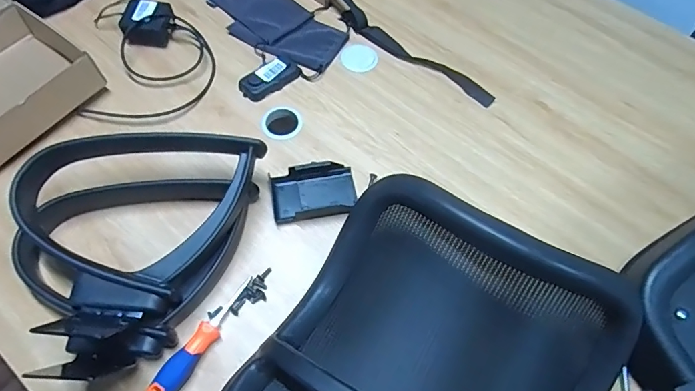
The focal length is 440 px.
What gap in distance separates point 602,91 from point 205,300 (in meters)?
0.78

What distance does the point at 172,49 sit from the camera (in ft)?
2.75

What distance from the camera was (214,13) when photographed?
34.48 inches

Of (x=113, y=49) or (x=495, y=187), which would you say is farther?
(x=113, y=49)

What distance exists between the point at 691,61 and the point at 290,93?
80.1cm

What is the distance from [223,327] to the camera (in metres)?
0.59

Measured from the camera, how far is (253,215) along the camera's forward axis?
66.5 cm

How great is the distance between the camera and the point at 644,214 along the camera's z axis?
0.69 m

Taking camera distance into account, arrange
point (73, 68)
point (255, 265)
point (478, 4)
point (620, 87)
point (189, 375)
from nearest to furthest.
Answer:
point (189, 375) → point (255, 265) → point (73, 68) → point (620, 87) → point (478, 4)

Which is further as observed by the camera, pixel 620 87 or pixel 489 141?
pixel 620 87

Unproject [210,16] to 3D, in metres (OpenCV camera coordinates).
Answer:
(-0.269, -0.352, 0.865)

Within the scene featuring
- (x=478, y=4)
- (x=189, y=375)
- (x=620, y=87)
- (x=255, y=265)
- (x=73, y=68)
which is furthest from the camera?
(x=478, y=4)

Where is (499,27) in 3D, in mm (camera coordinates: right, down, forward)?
(323, -357, 937)

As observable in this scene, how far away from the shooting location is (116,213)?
0.66 m

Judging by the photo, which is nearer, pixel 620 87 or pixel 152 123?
pixel 152 123

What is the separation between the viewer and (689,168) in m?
0.72

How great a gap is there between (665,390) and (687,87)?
571 mm

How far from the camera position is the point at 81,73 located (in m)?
0.71

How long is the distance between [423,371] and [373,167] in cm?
34.1

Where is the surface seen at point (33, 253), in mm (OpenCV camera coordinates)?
(-446, 82, 627)

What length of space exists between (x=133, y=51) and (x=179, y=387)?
1.925 ft

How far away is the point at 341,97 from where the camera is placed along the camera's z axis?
31.05 inches

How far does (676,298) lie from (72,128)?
3.036ft
